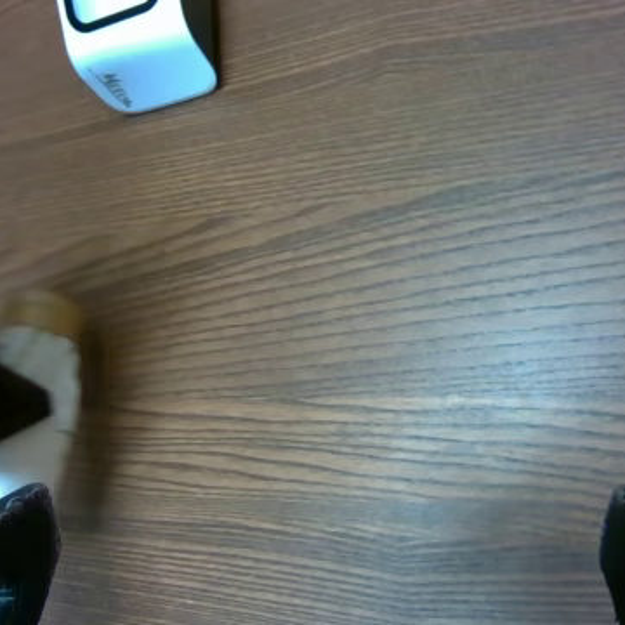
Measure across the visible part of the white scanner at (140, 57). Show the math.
True span ≈ 9.4 cm
Opposite edges: (70, 57), (214, 57)
Span in the image = 214 − 70 = 144 px
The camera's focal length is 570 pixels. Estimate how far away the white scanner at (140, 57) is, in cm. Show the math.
Distance from the camera = focal length × true span / span in the image = 570 × 9.4 / 144 = 37.2 cm
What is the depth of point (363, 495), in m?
0.307
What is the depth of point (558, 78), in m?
0.317
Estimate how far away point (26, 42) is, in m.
0.477
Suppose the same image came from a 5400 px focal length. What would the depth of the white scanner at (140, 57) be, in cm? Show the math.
Distance from the camera = focal length × true span / span in the image = 5400 × 9.4 / 144 = 352.5 cm
